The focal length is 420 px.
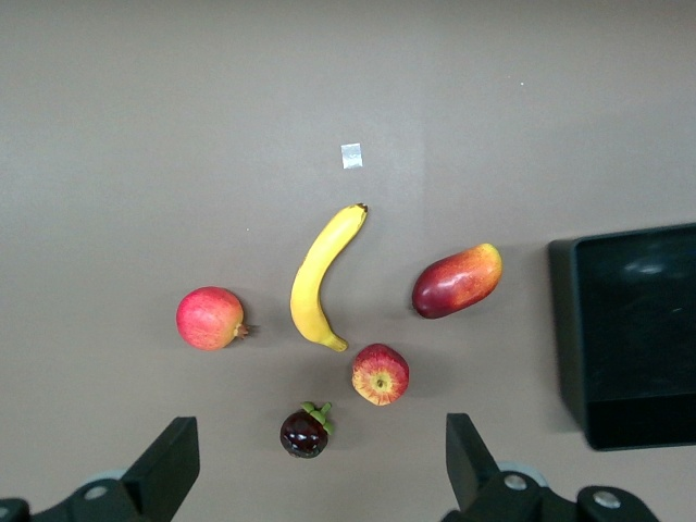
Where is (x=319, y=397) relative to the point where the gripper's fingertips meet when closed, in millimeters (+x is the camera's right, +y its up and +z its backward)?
(-33, -114, -401)

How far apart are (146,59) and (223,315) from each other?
13.21 inches

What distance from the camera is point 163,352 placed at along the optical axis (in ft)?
1.847

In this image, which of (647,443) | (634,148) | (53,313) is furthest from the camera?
(53,313)

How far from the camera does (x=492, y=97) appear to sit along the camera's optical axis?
0.518 meters

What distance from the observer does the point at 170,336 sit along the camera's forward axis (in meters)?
0.560

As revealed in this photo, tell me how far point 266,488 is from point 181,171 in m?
0.444

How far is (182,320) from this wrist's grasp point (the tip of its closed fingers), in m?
0.376

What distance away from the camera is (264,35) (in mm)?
516

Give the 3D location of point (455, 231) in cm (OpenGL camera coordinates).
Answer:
(13.2, 4.4, -53.7)

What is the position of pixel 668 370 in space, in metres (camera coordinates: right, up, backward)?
(0.416, -0.137, -0.548)

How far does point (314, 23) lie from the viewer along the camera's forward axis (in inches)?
20.19

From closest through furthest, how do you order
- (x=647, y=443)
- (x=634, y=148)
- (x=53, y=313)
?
1. (x=647, y=443)
2. (x=634, y=148)
3. (x=53, y=313)

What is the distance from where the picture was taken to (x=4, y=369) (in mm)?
570

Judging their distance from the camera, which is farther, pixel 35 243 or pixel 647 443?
pixel 35 243

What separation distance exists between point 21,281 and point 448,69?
0.619 metres

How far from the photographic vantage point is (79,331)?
1.844 ft

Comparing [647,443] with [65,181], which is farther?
[65,181]

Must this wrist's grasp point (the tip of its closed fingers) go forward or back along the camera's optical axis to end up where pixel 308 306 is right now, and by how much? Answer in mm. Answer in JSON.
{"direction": "forward", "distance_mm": 350}

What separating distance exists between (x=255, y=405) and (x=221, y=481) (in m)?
0.122

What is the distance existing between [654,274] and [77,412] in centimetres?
78.9

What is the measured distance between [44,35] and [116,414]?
0.498 meters

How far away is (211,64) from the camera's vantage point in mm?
521

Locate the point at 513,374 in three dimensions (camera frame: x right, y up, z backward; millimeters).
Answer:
(215, -144, -556)

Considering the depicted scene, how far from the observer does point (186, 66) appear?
522 millimetres

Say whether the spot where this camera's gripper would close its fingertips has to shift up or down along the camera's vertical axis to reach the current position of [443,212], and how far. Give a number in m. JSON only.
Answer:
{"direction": "up", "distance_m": 0.130}
